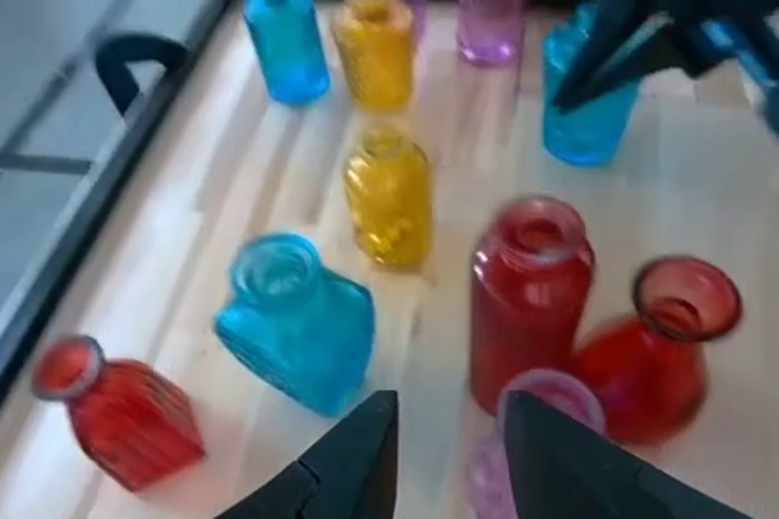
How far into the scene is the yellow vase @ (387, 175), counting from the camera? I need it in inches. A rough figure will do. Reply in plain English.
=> Approximately 14 inches.
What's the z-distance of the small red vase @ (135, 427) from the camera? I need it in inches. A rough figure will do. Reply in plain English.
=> It's about 12 inches away.
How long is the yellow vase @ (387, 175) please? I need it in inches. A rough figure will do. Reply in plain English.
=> About 4 inches.
